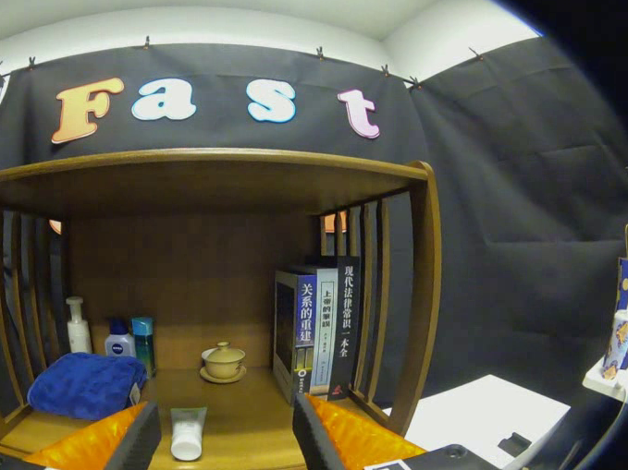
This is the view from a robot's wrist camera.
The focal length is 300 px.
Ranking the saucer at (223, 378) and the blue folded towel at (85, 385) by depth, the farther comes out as the saucer.
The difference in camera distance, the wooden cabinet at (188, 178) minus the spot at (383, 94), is -1244 mm.
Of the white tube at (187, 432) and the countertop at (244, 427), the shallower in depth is the white tube.
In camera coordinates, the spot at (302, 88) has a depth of 1394 mm.
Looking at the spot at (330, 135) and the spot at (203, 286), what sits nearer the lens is the spot at (203, 286).
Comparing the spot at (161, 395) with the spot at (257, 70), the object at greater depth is the spot at (257, 70).
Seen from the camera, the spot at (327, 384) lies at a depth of 443 mm.
